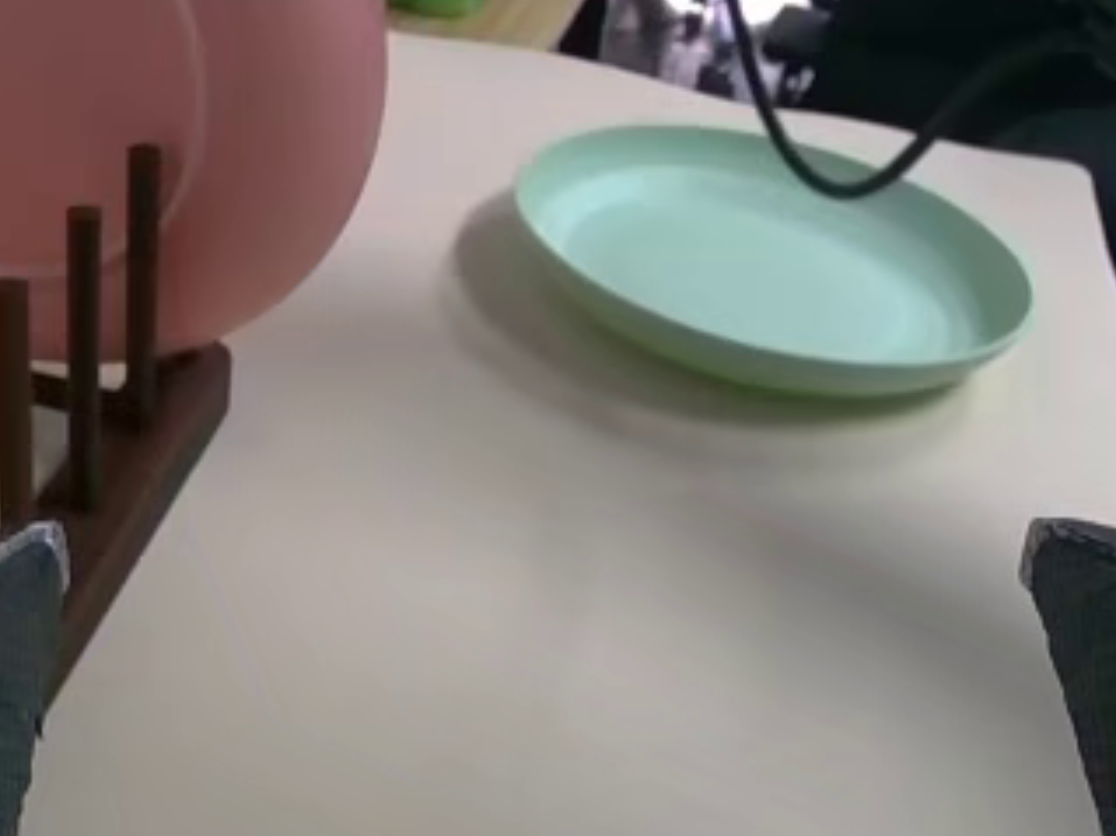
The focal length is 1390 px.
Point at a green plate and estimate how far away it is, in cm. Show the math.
Location: (687, 236)
Edge pixels: (521, 186), (1007, 341)
Span in pixels = sqrt((1007 - 521)^2 + (341 - 186)^2) = 510 px
Physical span ≈ 18.7 cm
Distance from the camera = focal length * physical span / span in pixels = 1390 * 18.7 / 510 = 51.0 cm
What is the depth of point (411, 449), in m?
0.408
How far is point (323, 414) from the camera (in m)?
0.418
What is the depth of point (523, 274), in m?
0.509
